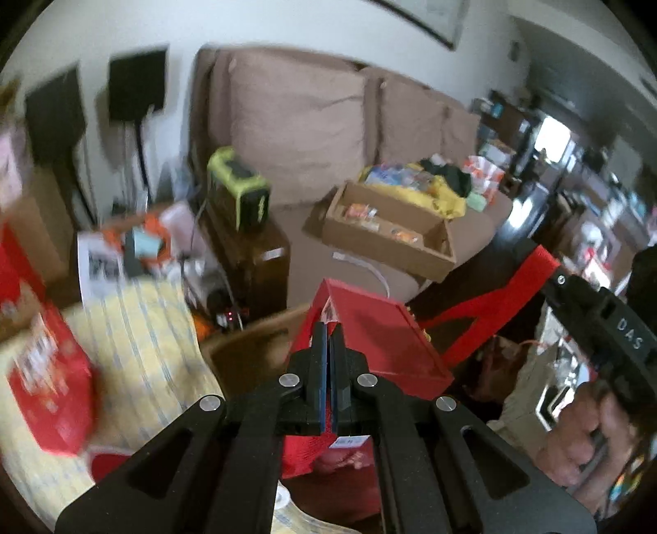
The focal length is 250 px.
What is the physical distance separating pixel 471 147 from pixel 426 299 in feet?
3.874

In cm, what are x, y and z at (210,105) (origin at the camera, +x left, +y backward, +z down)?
(38.3, -66.5, -52.9)

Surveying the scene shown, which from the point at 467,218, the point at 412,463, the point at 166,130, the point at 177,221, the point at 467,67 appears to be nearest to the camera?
the point at 412,463

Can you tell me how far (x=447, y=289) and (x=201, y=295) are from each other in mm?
1190

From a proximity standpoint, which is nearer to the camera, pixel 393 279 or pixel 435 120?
pixel 393 279

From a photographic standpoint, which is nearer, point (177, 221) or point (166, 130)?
point (177, 221)

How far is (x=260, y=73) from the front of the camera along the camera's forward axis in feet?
1.860

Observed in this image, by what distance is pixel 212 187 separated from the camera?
0.446 metres

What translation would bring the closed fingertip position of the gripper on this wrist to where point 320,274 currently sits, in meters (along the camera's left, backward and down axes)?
(0.010, -0.478, -0.009)

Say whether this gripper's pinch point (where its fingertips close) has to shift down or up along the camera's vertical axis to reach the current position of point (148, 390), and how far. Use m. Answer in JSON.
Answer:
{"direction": "down", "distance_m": 0.097}

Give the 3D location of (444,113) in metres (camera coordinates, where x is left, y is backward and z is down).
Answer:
(-0.704, -1.189, -0.892)

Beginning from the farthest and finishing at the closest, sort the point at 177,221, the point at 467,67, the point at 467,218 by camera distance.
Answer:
the point at 467,67 > the point at 467,218 > the point at 177,221

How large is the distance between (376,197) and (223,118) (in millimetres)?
559

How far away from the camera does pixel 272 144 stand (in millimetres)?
661

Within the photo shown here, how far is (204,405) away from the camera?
0.207ft

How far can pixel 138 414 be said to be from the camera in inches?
6.74

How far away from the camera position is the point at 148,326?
0.791 feet

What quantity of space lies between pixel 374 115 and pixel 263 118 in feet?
1.904

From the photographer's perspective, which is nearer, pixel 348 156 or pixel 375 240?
pixel 375 240

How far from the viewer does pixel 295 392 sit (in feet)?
0.246

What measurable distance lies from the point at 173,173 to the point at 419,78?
4.977 feet

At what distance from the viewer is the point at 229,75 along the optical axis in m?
0.565

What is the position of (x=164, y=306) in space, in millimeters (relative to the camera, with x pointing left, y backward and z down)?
(204, -273, 54)

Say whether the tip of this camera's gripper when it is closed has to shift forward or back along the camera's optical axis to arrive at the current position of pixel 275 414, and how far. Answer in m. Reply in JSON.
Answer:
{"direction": "back", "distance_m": 0.068}

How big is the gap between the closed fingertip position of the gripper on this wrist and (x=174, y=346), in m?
0.209

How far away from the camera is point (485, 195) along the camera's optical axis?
106.6 cm

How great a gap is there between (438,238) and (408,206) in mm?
144
